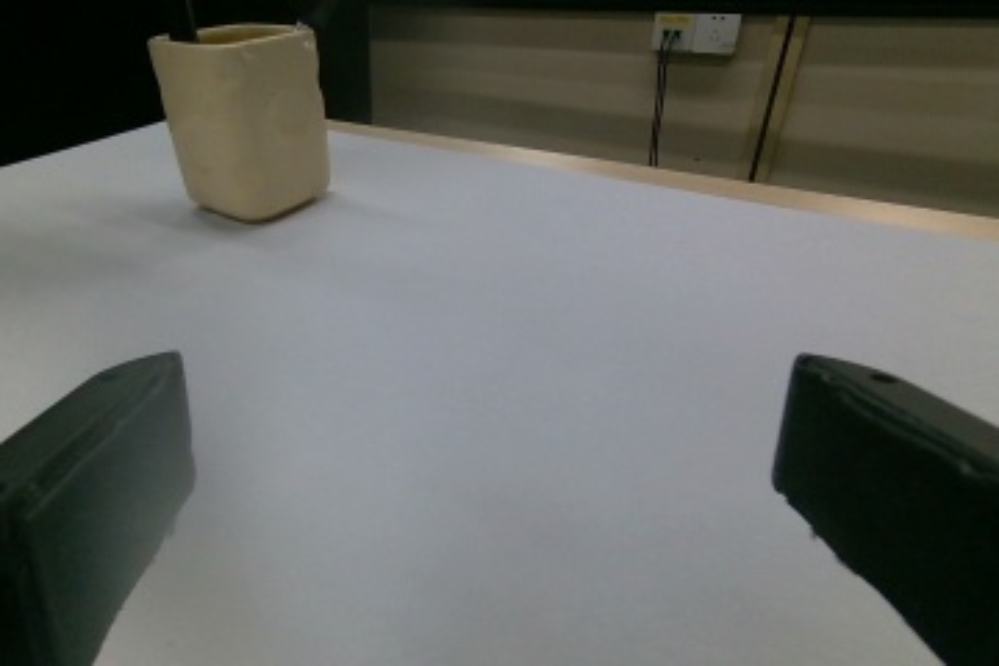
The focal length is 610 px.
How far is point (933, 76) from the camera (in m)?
1.122
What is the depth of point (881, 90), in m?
1.173
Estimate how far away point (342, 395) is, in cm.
24.4
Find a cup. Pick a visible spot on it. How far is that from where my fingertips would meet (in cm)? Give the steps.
Where the fingertips would meet: at (473, 367), depth ≈ 11.2 cm
Cup: at (237, 79), depth ≈ 34.4 cm
Ahead = object depth - fingertip depth = 34.4 - 11.2 = 23.2 cm
Right of the fingertips ≈ -11.7 cm
Down from the fingertips ≈ -15.1 cm
Straight-line distance = √(ahead² + right² + down²) = √(23.2² + (-11.7)² + (-15.1)²) = 30.1 cm
